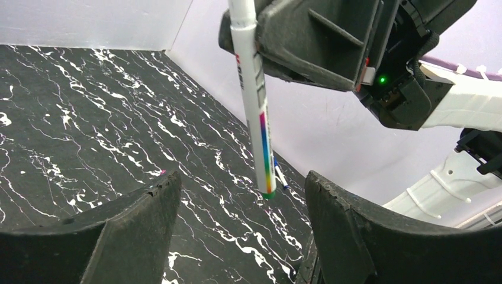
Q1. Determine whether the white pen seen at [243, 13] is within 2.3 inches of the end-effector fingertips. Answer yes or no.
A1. No.

